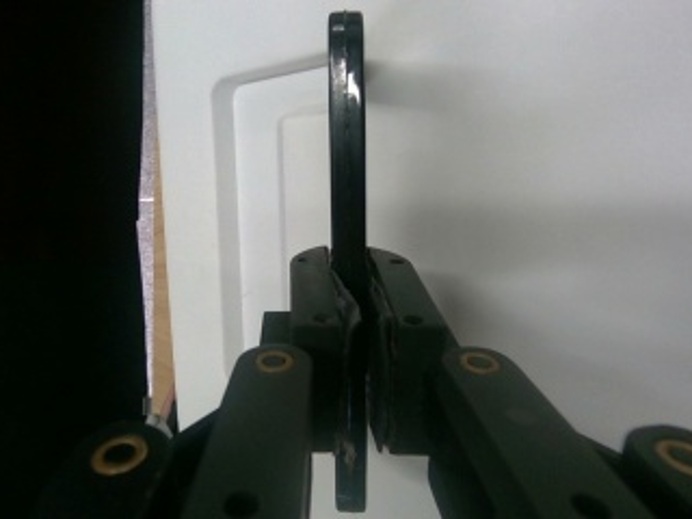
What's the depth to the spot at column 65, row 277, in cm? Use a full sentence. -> From the viewpoint of this photo, the spot at column 65, row 277 is 88.5 cm away.
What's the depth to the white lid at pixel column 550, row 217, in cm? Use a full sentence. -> From the viewpoint of this photo, the white lid at pixel column 550, row 217 is 23.9 cm away.
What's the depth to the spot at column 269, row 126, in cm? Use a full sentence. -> From the viewpoint of this photo, the spot at column 269, row 126 is 28.1 cm away.
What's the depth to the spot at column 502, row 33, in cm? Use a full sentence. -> From the viewpoint of this photo, the spot at column 502, row 33 is 24.2 cm away.
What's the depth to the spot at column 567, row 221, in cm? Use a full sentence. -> From the viewpoint of this photo, the spot at column 567, row 221 is 23.5 cm away.
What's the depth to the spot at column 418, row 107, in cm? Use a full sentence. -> From the viewpoint of this photo, the spot at column 418, row 107 is 27.0 cm away.
